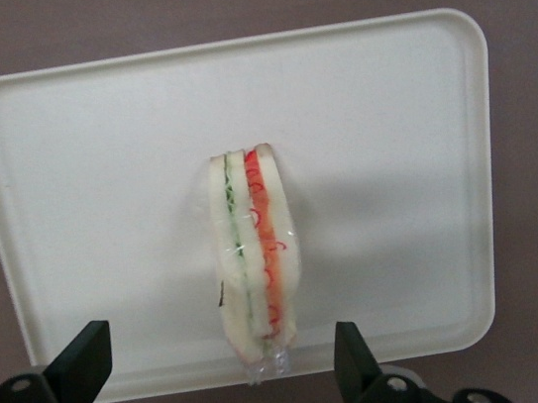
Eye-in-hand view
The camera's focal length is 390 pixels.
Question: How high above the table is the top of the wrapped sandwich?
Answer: Its top is 7.7 cm up.

